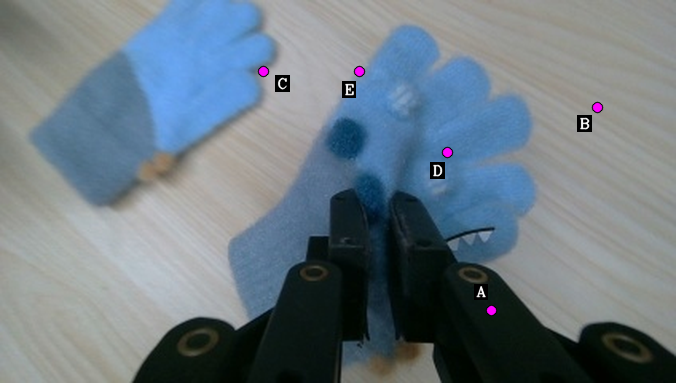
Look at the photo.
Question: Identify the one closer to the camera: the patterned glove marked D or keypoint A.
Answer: keypoint A

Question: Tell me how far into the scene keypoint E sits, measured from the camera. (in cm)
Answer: 19.2 cm

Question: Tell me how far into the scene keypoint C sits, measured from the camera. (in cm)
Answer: 19.8 cm

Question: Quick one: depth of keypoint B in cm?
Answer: 18.3 cm

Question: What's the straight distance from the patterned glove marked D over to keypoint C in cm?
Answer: 13.5 cm

